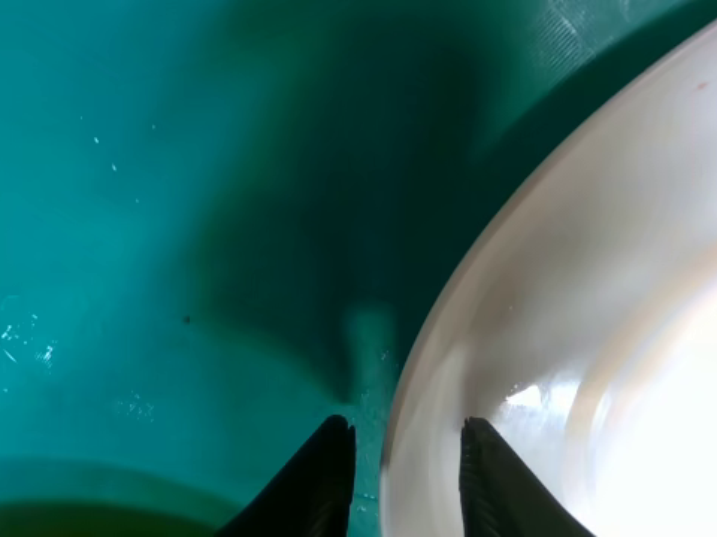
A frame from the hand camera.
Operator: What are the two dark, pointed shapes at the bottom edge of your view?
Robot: They are the tips of my gripper's fingers.
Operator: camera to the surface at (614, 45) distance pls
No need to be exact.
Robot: 73mm
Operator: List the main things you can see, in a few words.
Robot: Pale round dish, teal surface, black gripper fingers
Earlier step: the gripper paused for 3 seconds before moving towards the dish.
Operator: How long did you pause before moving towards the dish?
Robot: I paused for 3 seconds.
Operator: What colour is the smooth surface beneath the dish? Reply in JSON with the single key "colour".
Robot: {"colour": "teal"}
